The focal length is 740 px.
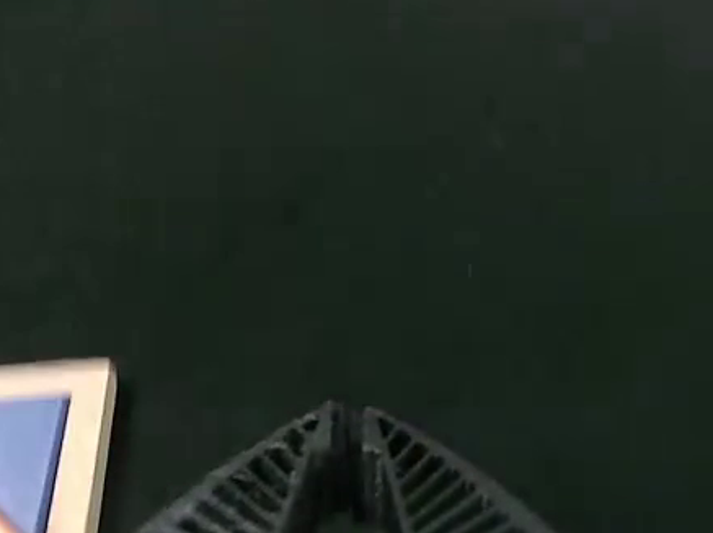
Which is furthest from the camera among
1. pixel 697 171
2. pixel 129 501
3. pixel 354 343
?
pixel 697 171

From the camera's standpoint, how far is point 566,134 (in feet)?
0.943

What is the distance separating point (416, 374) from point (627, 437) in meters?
0.063

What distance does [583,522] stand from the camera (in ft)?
0.626

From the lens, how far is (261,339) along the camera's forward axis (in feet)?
0.763

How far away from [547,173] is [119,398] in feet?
0.548

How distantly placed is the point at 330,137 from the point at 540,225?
0.090 meters

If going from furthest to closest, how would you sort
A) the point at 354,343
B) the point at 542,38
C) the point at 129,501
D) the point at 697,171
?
the point at 542,38 → the point at 697,171 → the point at 354,343 → the point at 129,501

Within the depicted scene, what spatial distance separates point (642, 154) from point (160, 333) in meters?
0.186

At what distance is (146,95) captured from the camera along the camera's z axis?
0.316 metres

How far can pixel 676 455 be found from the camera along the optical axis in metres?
0.201

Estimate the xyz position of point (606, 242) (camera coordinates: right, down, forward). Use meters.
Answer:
(0.086, -0.008, 0.251)

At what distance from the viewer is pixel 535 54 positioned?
321 millimetres

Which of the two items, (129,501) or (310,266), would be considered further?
(310,266)

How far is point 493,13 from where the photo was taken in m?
0.342

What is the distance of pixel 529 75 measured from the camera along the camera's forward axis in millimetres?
312

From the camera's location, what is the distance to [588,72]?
312 mm

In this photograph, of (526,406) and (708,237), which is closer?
(526,406)

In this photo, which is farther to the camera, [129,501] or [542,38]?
[542,38]

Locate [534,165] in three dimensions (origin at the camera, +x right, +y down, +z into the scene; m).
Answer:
(0.067, -0.038, 0.277)

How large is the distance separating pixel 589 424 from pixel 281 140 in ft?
0.520

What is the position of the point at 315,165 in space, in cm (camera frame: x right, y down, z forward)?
(-1.5, -3.8, 28.2)

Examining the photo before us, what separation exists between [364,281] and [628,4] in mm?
202
